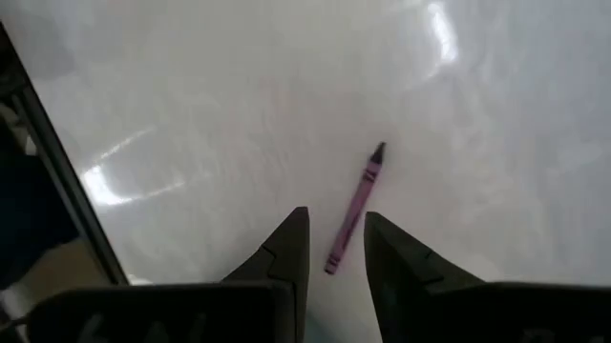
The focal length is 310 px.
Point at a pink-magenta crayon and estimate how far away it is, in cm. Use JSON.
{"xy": [374, 165], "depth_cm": 18.6}
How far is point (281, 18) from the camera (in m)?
0.18
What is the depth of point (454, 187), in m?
0.19
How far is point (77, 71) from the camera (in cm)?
21.6
